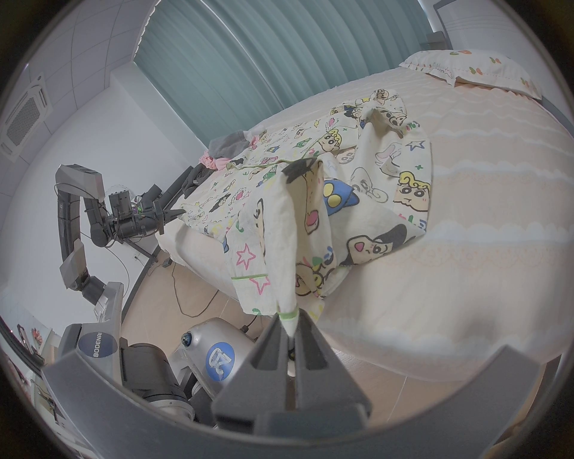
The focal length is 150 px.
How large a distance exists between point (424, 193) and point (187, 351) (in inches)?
23.65

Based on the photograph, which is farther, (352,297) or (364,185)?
(364,185)

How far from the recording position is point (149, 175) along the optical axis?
6.016 feet

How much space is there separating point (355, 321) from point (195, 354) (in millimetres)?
460

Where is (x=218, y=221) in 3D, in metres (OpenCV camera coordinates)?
(-0.130, -0.015, 0.280)

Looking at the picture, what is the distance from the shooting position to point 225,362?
0.27 meters

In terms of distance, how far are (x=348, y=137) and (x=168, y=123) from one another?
9.845ft

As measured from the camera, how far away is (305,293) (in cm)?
9.3

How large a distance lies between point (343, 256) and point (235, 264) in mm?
105

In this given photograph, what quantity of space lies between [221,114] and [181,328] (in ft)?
7.93

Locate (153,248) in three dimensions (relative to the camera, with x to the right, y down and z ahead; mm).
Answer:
(-2197, 300, 2055)

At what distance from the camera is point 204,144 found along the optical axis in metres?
2.31

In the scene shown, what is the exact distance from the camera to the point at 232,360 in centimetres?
27.1

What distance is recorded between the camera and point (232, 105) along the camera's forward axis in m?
1.55

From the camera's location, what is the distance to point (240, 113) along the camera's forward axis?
162.7 centimetres

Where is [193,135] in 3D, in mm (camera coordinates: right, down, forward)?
(-1597, -1616, 2150)

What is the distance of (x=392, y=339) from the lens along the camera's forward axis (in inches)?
2.91

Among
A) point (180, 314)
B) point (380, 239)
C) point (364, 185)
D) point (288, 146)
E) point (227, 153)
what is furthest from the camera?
point (180, 314)

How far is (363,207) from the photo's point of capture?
0.10m

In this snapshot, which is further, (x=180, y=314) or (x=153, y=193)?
(x=153, y=193)

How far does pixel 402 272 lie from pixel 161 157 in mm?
2982

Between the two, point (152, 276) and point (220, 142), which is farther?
point (152, 276)

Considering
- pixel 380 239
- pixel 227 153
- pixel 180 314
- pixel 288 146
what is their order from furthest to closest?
1. pixel 180 314
2. pixel 227 153
3. pixel 288 146
4. pixel 380 239
